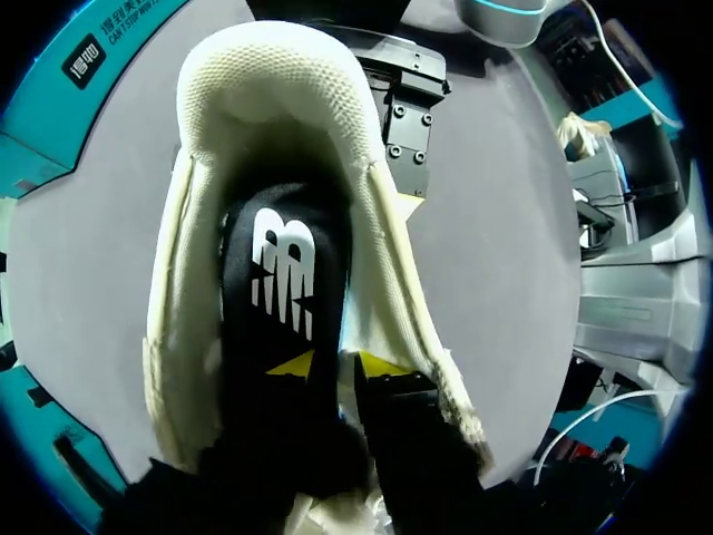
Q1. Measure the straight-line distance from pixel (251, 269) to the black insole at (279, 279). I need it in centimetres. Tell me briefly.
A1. Around 1.4 centimeters.

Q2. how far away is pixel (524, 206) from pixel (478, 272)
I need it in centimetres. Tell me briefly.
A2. ~9.8 centimeters

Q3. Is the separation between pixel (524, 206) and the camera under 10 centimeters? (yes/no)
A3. no

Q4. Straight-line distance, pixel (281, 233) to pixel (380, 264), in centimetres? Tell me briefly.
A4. 5.1 centimeters

